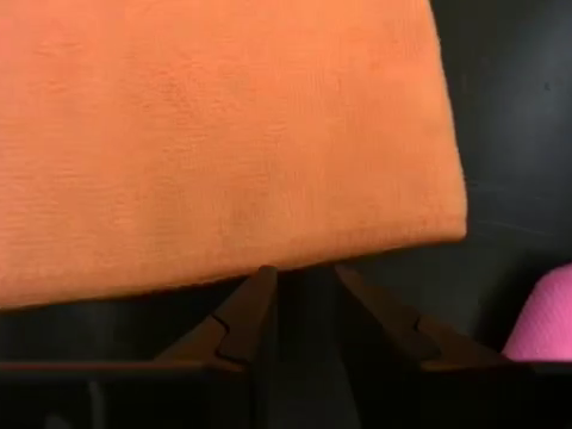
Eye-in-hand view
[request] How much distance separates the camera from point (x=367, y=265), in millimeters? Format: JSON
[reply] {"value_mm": 135}
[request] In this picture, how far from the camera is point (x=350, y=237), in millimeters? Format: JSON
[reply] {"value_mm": 116}
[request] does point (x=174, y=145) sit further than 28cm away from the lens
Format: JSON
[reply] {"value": false}
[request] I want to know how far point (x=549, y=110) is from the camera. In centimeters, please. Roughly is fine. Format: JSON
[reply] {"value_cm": 17}
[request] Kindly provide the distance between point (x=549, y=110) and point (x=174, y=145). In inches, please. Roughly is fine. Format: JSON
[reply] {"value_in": 6}
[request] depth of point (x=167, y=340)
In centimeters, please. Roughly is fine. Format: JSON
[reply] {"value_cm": 11}
